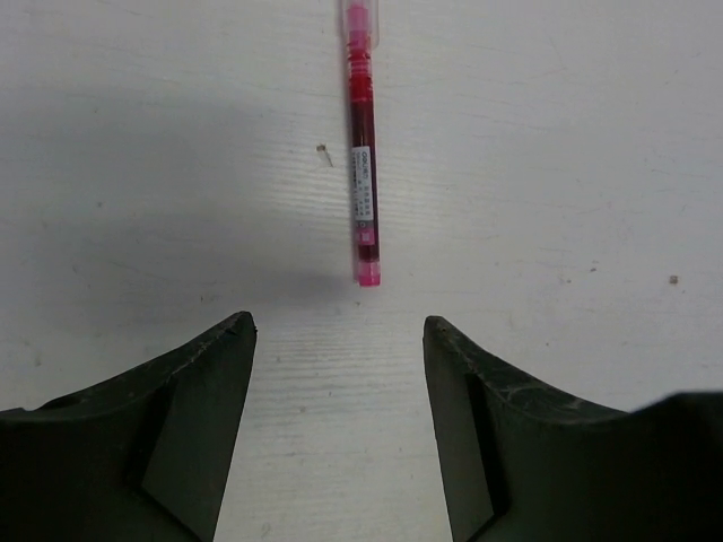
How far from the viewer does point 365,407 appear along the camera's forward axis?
0.212m

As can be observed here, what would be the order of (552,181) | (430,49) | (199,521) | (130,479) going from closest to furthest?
(130,479), (199,521), (430,49), (552,181)

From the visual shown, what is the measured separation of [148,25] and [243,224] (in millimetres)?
79

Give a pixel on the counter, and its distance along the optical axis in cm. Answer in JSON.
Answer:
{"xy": [565, 169], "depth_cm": 21.1}

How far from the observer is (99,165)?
16.4 centimetres

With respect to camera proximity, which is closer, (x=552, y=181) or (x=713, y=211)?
(x=552, y=181)

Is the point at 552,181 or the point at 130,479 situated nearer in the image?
the point at 130,479

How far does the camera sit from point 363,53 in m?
0.171

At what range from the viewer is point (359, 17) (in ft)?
0.563

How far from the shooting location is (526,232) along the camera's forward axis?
0.698 feet

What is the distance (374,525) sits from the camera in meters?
0.227

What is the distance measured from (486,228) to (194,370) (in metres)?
0.153

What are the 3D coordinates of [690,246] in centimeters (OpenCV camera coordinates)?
(18.4, -1.6, 23.9)

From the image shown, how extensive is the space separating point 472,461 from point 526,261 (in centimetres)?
14.9

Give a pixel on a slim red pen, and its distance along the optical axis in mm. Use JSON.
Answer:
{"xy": [362, 148], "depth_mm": 178}

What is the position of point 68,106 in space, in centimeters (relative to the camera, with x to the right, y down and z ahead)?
(-10.3, -6.1, 15.8)

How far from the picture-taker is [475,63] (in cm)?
19.0

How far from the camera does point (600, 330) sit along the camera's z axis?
0.236m

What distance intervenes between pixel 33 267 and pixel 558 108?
9.11 inches
